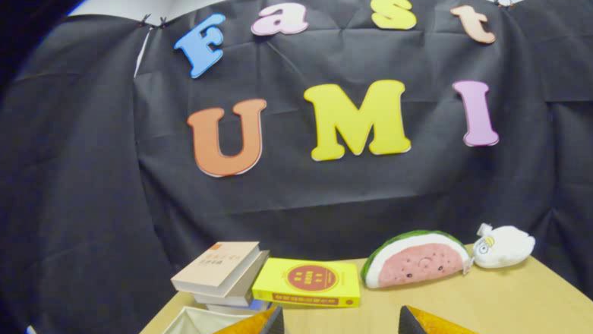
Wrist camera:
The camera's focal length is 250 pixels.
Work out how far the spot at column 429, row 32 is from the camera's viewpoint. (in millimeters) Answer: ~774 millimeters
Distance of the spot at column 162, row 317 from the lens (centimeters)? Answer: ~47.5 centimeters
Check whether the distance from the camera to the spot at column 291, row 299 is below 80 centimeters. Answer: yes
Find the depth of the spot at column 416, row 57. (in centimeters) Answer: ~79.5 centimeters
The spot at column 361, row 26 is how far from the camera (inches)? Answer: ~32.6 inches
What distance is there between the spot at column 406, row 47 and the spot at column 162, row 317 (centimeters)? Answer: ~133.7 centimeters
